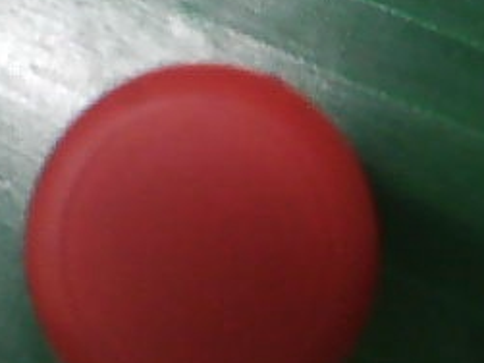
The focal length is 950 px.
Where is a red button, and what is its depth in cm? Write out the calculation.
Location: (205, 224)
Endpoints: (45, 327), (361, 169)
Size in pixels = √((361 - 45)² + (327 - 169)²) = 353 px
Real size ≈ 4.5 cm
Depth = focal length × real size / size in pixels = 950 × 4.5 / 353 = 12.1 cm
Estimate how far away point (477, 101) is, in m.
0.176
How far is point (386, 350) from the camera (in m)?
0.171
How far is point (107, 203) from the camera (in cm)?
12.0
